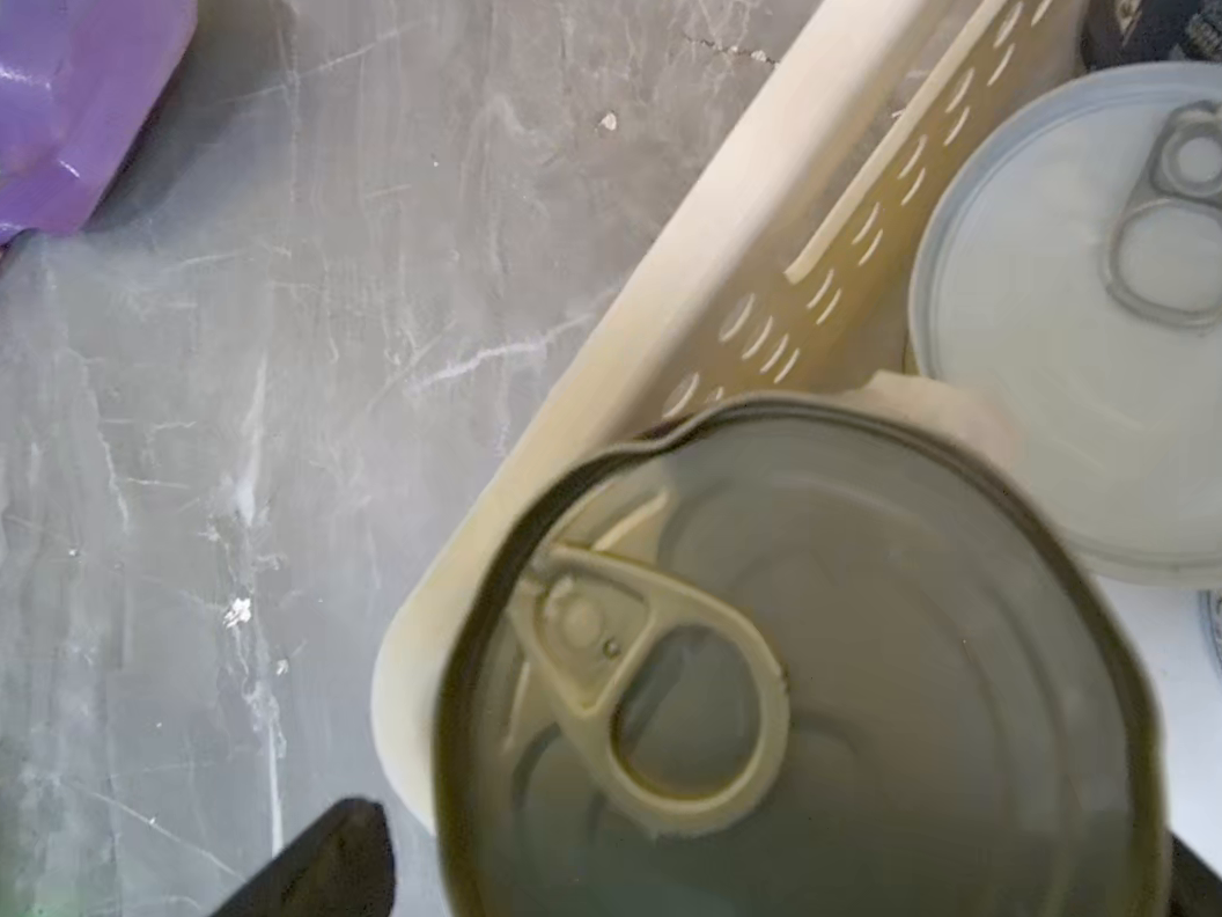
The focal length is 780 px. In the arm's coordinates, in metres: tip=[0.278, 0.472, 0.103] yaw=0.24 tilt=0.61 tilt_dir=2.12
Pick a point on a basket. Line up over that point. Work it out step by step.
Basket: pixel (763, 299)
Where the gripper would land: (726, 845)
Error right in the image ≈ 0.000 m
Error up in the image ≈ 0.071 m
Image right, in the arm's axes = (cos(yaw), sin(yaw)) = (cos(0.24), sin(0.24)) = (0.971, 0.238)
Image up, in the arm's axes = (-sin(yaw), cos(yaw)) = (-0.238, 0.971)
Move = error right × image right + error up × image up = 0.000 × (0.971, 0.238) + 0.071 × (-0.238, 0.971) = (-0.017, 0.069) m
Target = tip + move = (0.278, 0.472) + (-0.017, 0.069) = (0.261, 0.541) m
Distance to move = √((-0.017)² + 0.069²) = 0.071 m
Lined up already (within 0.02 m)? 0.071 ≥ 0.02, so no
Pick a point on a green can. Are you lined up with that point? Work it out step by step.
Green can: pixel (802, 815)
Where the gripper would land: (726, 845)
Error right in the image ≈ 0.012 m
Error up in the image ≈ 0.010 m
Image right, in the arm's axes = (cos(yaw), sin(yaw)) = (cos(0.24), sin(0.24)) = (0.971, 0.238)
Image up, in the arm's axes = (-sin(yaw), cos(yaw)) = (-0.238, 0.971)
Move = error right × image right + error up × image up = 0.012 × (0.971, 0.238) + 0.010 × (-0.238, 0.971) = (0.009, 0.013) m
Target = tip + move = (0.278, 0.472) + (0.009, 0.013) = (0.287, 0.485) m
Distance to move = √(0.009² + 0.013²) = 0.016 m
Lined up (within 0.02 m)? 0.016 < 0.02, so yes
